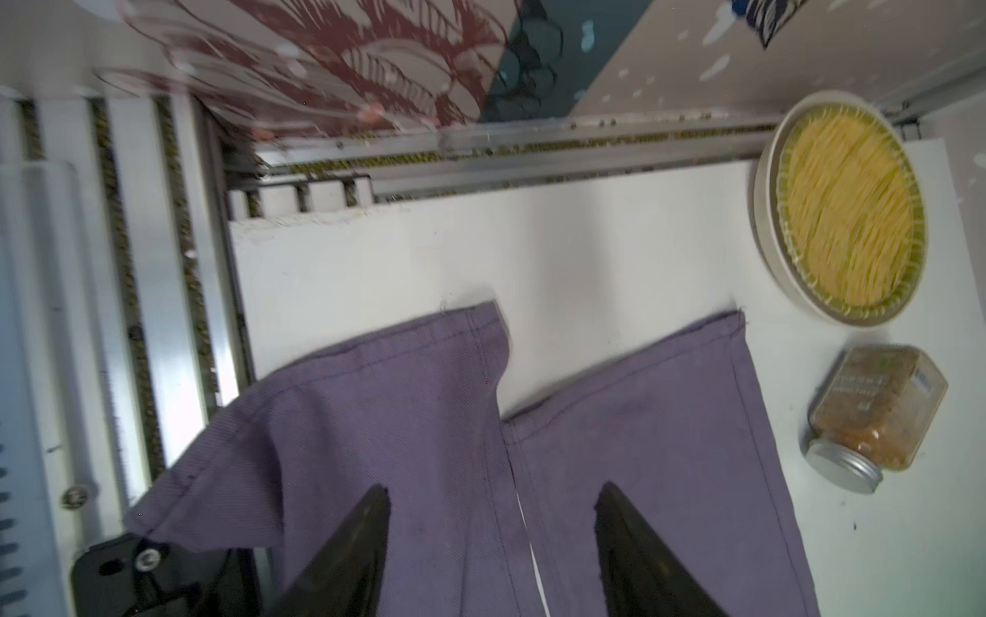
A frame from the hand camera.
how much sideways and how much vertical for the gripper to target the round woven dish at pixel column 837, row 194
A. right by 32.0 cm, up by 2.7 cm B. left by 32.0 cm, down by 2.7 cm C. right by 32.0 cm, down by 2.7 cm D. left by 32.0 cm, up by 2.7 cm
A
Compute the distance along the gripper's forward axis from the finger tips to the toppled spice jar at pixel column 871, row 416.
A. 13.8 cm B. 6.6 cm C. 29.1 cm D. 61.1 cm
A
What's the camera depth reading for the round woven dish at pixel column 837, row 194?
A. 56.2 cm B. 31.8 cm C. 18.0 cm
B
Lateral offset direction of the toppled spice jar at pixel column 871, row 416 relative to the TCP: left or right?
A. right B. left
A
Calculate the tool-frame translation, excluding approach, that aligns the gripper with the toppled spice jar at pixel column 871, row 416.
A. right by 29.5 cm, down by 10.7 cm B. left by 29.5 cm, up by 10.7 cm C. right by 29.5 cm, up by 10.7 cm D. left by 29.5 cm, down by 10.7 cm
A
